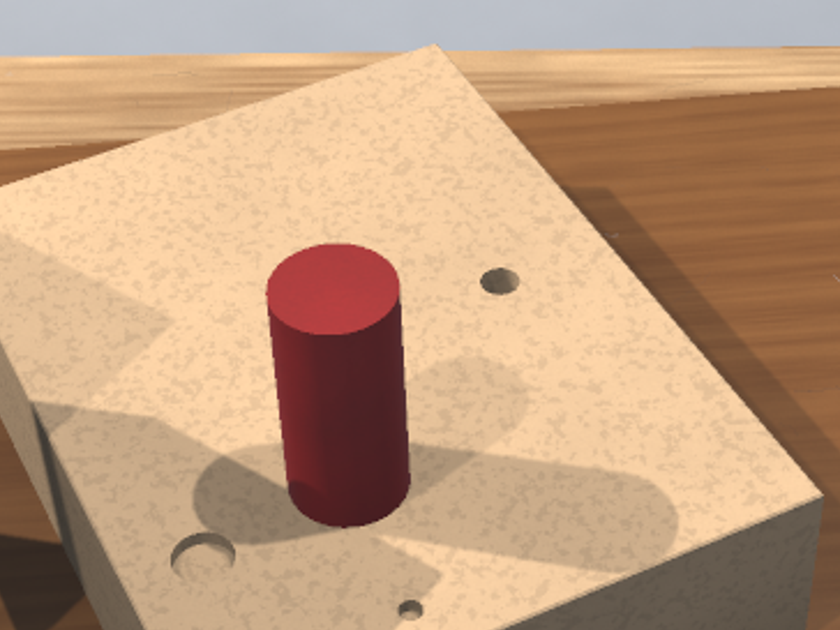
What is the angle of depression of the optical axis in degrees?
44

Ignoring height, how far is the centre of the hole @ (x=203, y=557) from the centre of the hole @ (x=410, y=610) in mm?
42

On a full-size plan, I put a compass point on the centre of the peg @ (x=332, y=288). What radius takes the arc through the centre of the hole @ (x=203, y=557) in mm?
33

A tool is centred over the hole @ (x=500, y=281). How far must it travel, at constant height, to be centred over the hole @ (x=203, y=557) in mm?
96

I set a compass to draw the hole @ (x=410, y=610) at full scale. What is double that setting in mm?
5

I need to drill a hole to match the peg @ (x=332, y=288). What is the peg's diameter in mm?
24

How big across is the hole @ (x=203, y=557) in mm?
13

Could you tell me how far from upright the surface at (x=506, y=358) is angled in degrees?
90

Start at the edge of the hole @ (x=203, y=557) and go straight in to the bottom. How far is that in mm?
3

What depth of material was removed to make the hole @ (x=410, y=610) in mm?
3

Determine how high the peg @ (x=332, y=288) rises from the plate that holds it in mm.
52

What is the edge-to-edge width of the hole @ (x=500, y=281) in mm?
9

